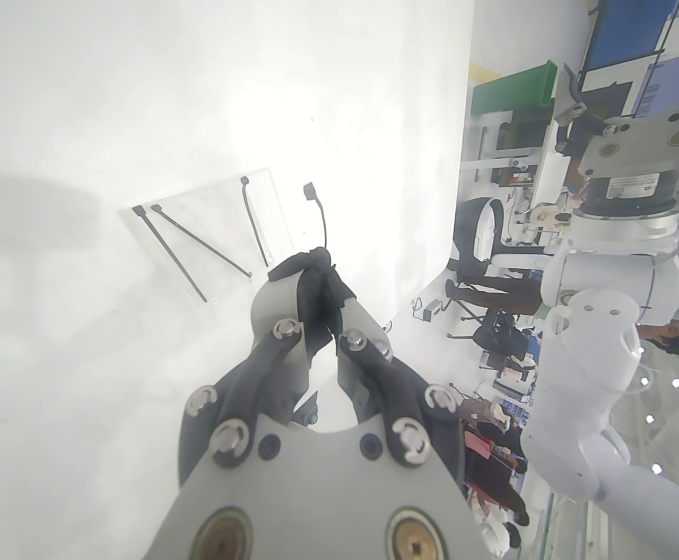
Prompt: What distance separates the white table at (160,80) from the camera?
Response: 15.6 cm

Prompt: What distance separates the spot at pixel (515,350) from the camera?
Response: 286.7 cm

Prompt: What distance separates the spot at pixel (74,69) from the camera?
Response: 13.1 cm

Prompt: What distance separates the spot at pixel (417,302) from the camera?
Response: 220.5 cm

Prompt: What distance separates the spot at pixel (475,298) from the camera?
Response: 251.3 cm

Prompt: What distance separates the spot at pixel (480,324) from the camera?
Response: 313.8 cm

